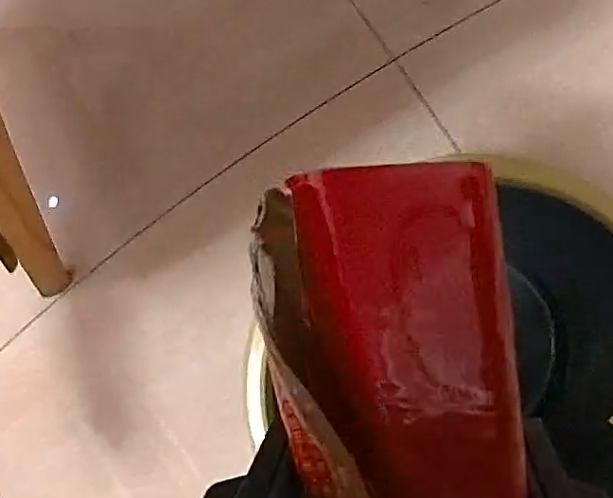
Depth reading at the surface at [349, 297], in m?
0.092 m.
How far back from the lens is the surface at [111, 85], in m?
0.647 m.
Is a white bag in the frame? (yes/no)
No.
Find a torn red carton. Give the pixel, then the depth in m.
[410, 363], 0.090 m
